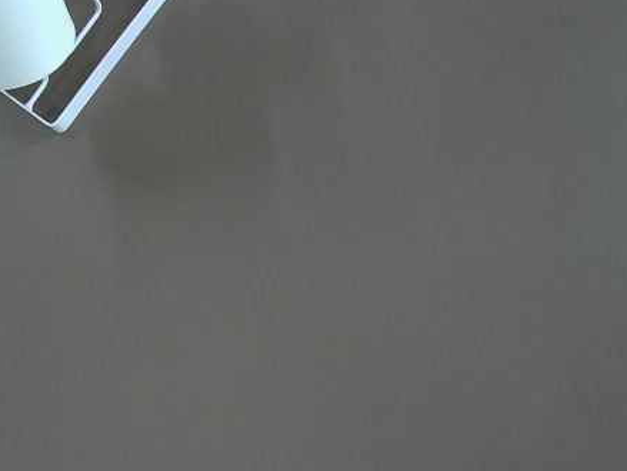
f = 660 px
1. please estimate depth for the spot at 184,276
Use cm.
40.9 centimeters
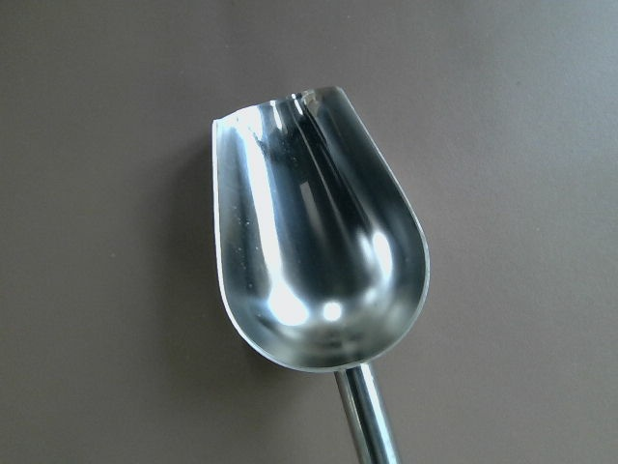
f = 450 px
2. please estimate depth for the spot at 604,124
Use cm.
25.3 centimeters
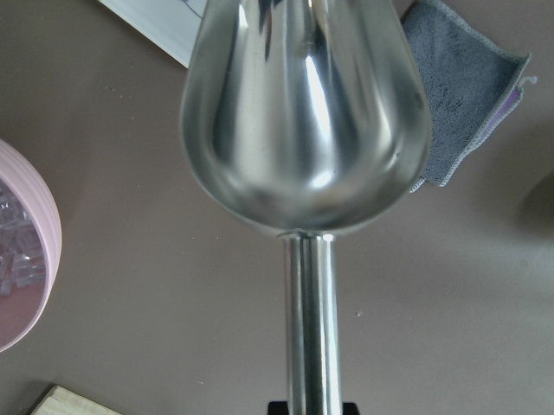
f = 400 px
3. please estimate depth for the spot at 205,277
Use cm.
40.9 centimeters
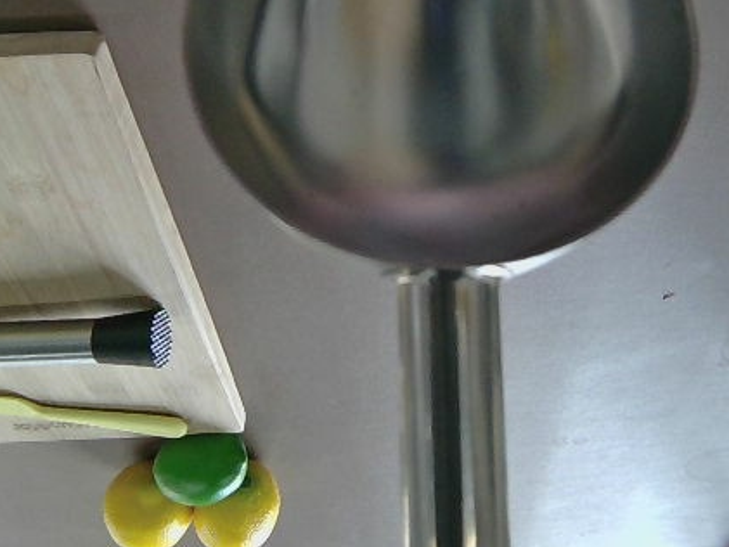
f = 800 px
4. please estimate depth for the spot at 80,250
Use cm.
40.9 centimeters
